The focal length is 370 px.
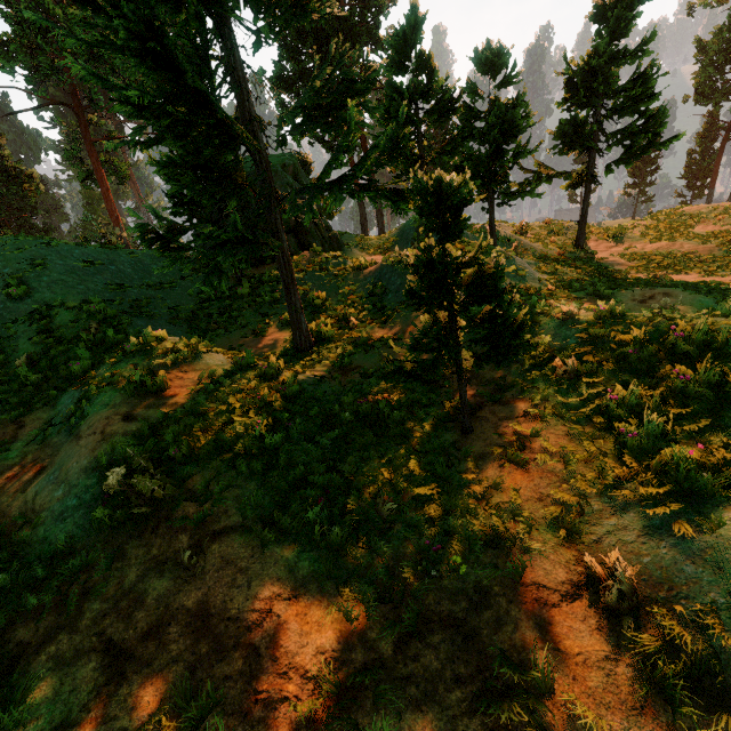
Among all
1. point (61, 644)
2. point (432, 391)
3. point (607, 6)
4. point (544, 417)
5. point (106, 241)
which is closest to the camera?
point (61, 644)

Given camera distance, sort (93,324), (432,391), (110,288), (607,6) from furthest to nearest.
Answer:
1. (607,6)
2. (110,288)
3. (93,324)
4. (432,391)

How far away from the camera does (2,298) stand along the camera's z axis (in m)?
10.1

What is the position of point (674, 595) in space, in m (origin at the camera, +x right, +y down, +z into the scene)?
(2.47, 1.84, 2.92)

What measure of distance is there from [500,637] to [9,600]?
5.16 meters

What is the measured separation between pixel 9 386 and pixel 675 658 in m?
11.8

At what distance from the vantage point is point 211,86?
18.2 feet

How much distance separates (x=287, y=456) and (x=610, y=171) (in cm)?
2140

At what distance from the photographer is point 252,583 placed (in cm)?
370

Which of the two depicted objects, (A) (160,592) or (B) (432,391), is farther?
(B) (432,391)

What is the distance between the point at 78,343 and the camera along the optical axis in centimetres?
862

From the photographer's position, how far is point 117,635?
336 centimetres

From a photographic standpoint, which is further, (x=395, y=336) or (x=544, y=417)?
(x=395, y=336)

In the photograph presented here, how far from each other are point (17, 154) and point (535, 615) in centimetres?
10996

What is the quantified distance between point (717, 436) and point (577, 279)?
1199cm

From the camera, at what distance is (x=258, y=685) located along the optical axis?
2.94 meters

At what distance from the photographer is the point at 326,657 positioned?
10.2 ft

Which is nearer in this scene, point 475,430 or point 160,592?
point 160,592

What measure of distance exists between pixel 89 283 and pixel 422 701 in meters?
13.3

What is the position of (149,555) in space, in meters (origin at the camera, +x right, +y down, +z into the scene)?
(-2.42, 2.13, 4.09)

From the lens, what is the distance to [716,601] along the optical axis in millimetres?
2742

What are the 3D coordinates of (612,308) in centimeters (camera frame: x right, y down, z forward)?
(438, -100, 647)

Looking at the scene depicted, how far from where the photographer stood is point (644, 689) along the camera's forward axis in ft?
8.48
